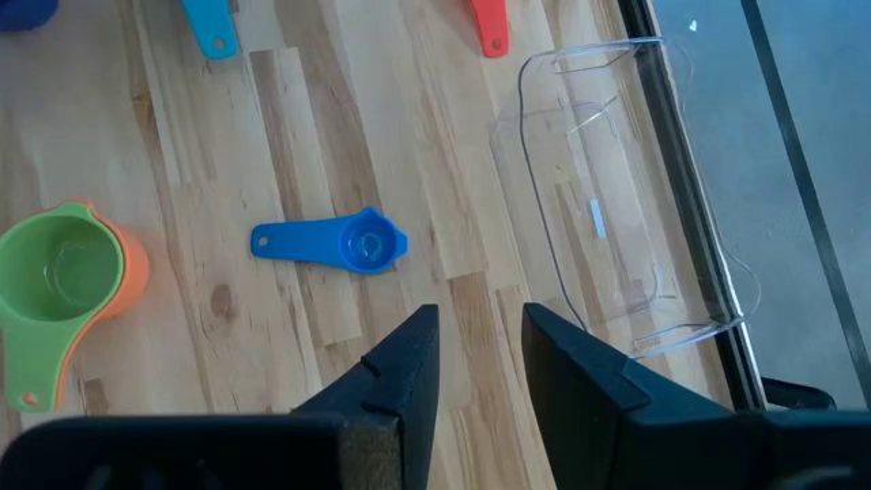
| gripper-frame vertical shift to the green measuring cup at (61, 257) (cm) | 7 down |
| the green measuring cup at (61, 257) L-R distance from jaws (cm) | 31 to the left |
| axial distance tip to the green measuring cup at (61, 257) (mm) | 222 |
